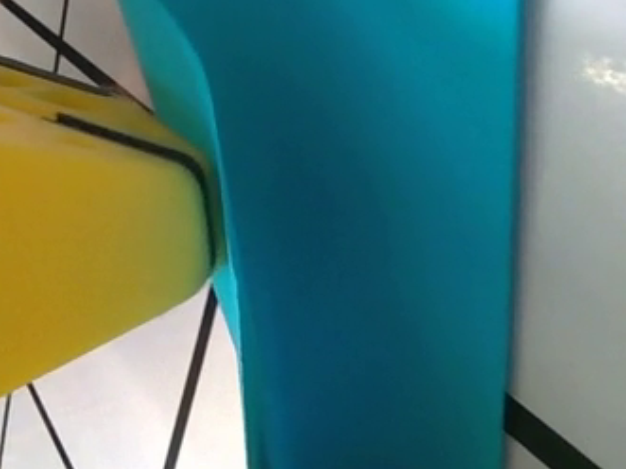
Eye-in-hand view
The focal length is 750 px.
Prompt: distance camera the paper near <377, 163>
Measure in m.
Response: 0.095 m.

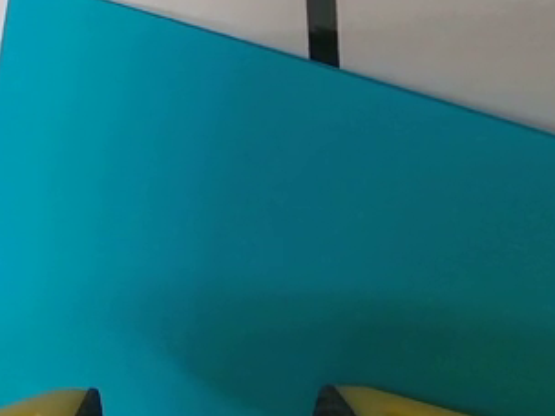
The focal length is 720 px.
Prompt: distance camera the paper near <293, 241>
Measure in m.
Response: 0.094 m.

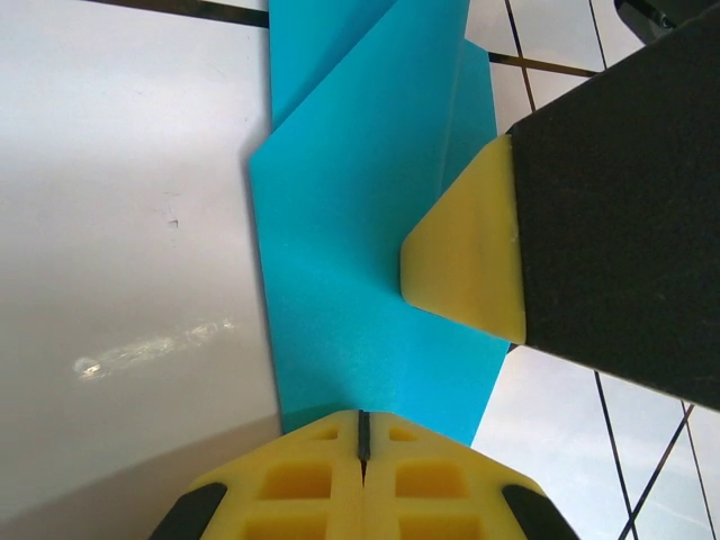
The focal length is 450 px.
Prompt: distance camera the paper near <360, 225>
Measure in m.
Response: 0.108 m.

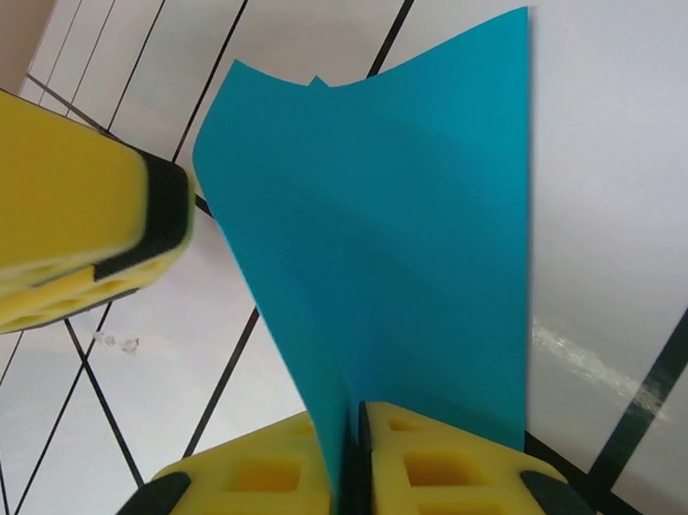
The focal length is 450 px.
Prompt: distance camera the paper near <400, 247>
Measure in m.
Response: 0.113 m.

